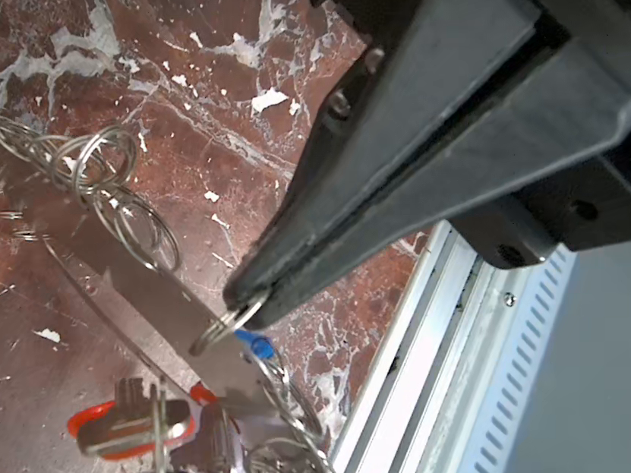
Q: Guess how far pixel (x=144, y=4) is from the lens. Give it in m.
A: Around 0.281 m
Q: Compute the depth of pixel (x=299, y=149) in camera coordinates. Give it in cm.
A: Around 34.0 cm
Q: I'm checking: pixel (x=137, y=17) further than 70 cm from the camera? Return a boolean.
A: False
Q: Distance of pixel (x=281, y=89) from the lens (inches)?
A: Around 13.2 in
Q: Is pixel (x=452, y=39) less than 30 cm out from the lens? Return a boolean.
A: True
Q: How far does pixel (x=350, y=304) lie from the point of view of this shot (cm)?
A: Around 35.3 cm
